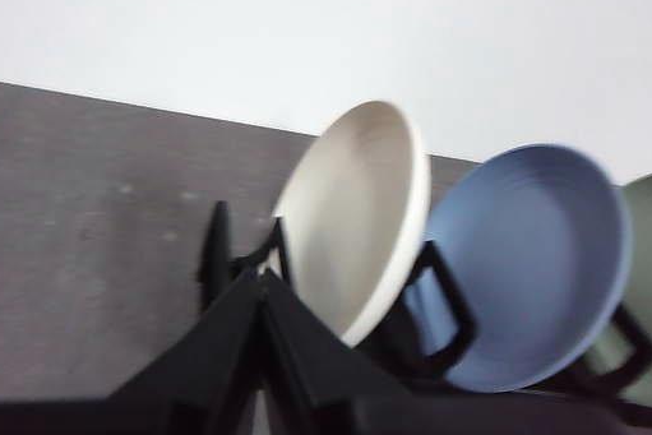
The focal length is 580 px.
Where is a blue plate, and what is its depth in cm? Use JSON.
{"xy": [531, 234], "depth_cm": 47.0}
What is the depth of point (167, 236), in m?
0.55
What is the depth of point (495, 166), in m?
0.50
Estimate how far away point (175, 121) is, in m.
0.75
